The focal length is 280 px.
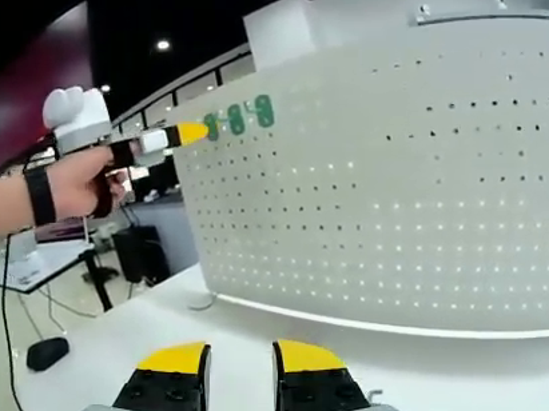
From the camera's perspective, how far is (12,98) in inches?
20.00

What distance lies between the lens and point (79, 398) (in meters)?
0.252

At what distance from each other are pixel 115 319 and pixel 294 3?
2956mm

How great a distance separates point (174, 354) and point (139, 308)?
0.529m

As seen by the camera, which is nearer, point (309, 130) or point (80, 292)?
point (309, 130)

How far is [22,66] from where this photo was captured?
0.488m

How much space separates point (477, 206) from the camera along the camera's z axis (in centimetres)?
25.1

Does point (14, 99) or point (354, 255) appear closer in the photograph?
point (354, 255)

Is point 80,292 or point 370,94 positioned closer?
point 370,94

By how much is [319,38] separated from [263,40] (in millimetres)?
583

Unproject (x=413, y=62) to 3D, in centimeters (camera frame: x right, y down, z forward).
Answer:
(15.2, -15.2, 24.8)

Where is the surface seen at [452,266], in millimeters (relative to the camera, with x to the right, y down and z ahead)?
(212, 69, 281)

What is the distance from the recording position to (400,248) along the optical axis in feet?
1.036

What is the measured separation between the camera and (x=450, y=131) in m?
0.249

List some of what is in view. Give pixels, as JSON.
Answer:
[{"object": "white table", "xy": [450, 400]}]

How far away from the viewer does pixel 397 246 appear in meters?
0.317

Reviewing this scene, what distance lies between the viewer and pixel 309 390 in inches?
2.82

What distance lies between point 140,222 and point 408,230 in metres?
2.688
